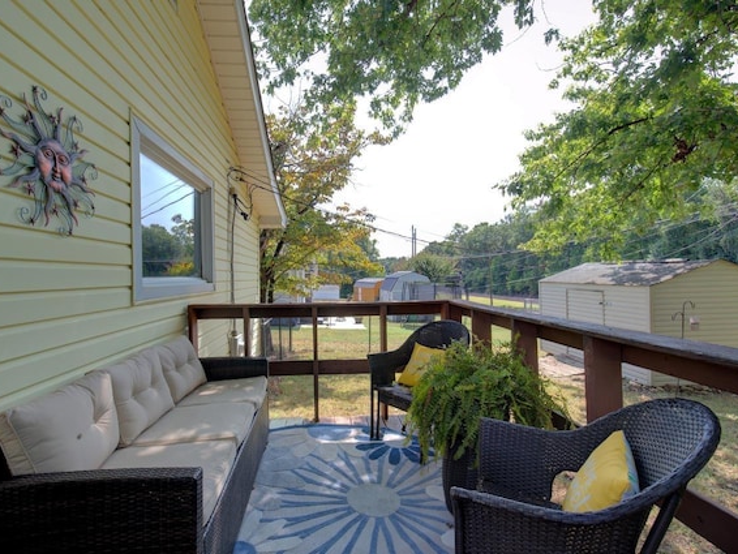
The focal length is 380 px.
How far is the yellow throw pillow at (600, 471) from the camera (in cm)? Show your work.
Endpoints: (614, 431), (614, 506)
True size ≈ 24.1 cm
Size in pixels = 506 − 431 = 75 px
Distance from the camera = focal length × true size ÷ size in pixels = 380 × 24.1 ÷ 75 = 122.1 cm
